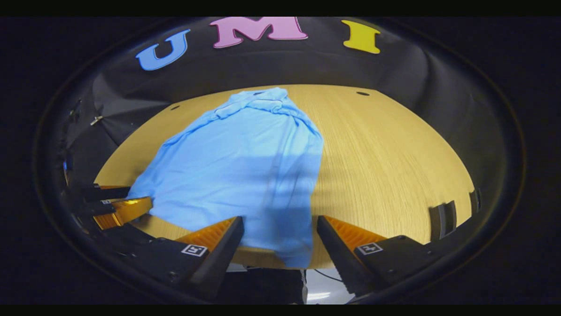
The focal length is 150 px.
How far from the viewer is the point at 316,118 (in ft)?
1.185

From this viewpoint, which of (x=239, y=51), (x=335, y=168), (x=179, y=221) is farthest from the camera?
(x=239, y=51)

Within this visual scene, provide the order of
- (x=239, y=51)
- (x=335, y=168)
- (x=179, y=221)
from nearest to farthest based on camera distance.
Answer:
(x=179, y=221) < (x=335, y=168) < (x=239, y=51)

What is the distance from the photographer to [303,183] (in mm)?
202

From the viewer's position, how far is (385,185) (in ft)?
0.619

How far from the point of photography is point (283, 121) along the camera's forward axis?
0.348 metres

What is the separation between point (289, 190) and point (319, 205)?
0.150 feet

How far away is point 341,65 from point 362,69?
12.3 centimetres

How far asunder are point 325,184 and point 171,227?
0.779 ft

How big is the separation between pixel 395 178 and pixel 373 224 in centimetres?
10.7

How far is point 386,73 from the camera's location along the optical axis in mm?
524

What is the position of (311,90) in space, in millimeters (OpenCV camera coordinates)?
(133, -328, 578)

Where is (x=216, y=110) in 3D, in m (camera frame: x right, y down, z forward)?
(-0.187, -0.161, 0.394)

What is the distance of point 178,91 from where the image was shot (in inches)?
25.05

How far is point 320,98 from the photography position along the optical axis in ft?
1.596

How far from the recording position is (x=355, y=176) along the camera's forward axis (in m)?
0.209

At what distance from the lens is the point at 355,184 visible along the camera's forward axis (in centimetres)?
19.7

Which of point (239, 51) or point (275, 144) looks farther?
point (239, 51)

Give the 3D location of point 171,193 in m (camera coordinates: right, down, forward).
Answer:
(-0.178, 0.065, 0.190)

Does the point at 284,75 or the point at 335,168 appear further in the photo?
the point at 284,75

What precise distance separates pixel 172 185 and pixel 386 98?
89.6 cm

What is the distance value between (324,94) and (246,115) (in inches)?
13.46
